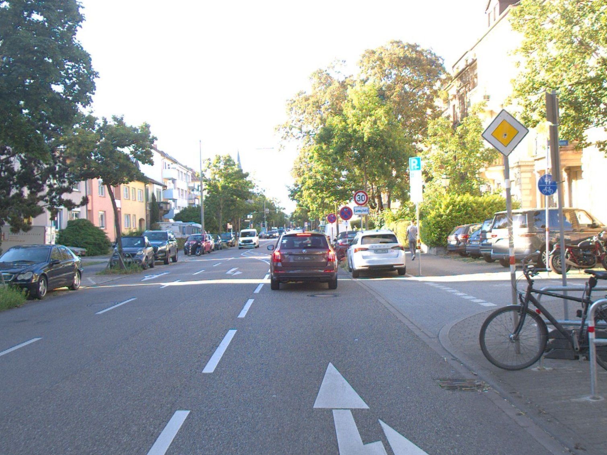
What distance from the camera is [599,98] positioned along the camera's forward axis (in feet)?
60.7

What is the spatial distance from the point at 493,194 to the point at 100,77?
26.4 m

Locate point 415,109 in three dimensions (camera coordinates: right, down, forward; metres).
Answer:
(9.77, -9.85, 56.47)

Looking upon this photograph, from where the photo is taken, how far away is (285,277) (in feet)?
51.7

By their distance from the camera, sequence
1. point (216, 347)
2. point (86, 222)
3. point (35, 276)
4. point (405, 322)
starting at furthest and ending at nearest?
point (86, 222)
point (35, 276)
point (405, 322)
point (216, 347)

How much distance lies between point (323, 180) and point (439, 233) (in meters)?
10.8

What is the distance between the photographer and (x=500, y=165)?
130 feet

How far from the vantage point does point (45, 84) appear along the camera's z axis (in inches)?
638

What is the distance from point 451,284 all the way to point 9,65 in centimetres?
1210

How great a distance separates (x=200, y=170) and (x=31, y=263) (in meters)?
36.6

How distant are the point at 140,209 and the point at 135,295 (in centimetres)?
6292

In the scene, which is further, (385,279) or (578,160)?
(578,160)

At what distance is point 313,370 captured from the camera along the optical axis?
24.2 feet

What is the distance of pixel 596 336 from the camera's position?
21.7 feet

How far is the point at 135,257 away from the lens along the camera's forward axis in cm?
3093

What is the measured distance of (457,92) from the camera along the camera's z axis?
5498 centimetres

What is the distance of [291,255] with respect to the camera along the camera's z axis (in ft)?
51.6

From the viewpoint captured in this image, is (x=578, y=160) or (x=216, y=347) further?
(x=578, y=160)

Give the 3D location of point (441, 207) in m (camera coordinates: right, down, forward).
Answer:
(6.95, -0.97, 32.69)

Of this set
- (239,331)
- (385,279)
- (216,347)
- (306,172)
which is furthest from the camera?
(306,172)

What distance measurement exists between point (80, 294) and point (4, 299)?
11.2 ft

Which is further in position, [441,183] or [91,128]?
[441,183]

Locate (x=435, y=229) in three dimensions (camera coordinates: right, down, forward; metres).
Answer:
(6.58, 0.08, 32.40)
